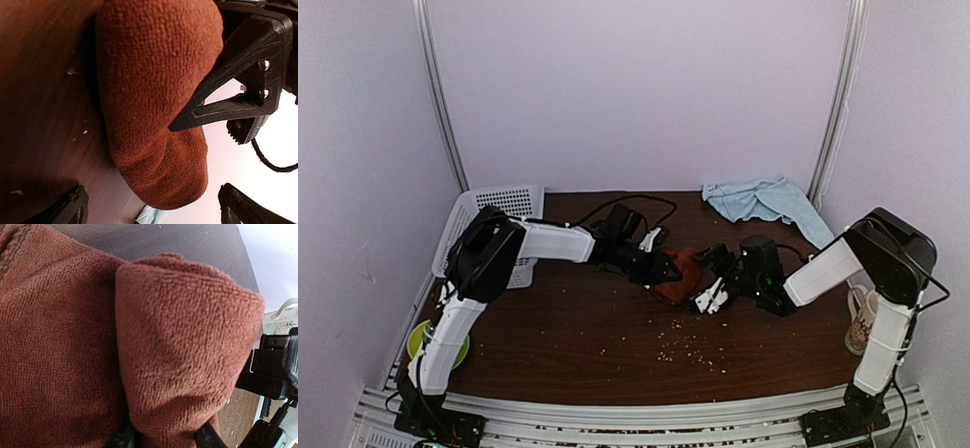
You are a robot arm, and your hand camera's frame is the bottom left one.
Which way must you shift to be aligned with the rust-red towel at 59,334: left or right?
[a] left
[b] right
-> a
